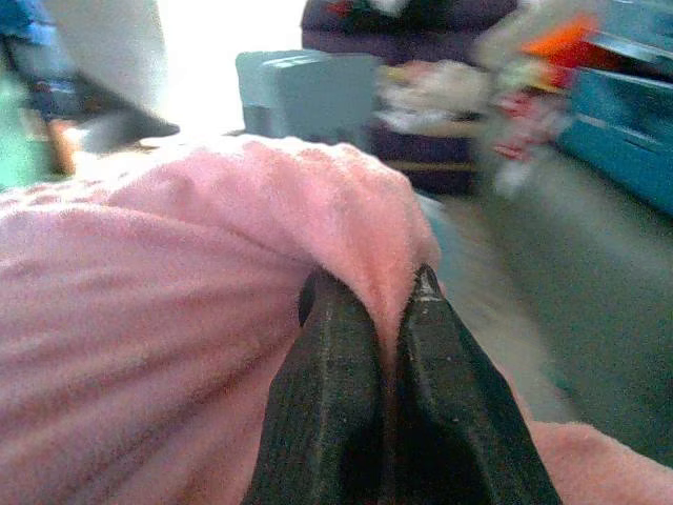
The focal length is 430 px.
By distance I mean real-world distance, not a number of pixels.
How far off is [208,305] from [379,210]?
0.147 feet

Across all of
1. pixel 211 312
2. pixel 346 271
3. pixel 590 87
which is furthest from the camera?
pixel 590 87

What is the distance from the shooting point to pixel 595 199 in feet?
2.59

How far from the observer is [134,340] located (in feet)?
0.30

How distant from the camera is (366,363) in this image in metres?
0.06

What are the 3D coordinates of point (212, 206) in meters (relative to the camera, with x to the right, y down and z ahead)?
(-0.032, -0.012, 0.110)

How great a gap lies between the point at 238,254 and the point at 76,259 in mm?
40

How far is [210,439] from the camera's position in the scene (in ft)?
0.27

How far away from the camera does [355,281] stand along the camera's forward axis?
7.4 cm

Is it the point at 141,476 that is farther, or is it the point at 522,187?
the point at 522,187

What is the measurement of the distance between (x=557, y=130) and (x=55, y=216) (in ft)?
3.46

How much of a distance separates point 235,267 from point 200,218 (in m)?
0.02

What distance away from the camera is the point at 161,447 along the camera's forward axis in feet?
0.27

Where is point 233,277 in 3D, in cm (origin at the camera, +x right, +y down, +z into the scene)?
(-2.5, 0.6, 10.3)

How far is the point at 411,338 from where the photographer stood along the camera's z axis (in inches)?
2.58

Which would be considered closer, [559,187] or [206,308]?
[206,308]

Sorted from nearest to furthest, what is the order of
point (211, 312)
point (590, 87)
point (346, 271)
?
point (346, 271)
point (211, 312)
point (590, 87)

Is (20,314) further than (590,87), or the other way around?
(590,87)

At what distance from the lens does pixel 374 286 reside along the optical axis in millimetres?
74

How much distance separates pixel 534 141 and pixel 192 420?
3.531 feet

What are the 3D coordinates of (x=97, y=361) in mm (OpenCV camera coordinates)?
(-49, 22, 86)

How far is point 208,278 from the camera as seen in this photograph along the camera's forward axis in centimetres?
10.2

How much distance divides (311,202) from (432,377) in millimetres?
48
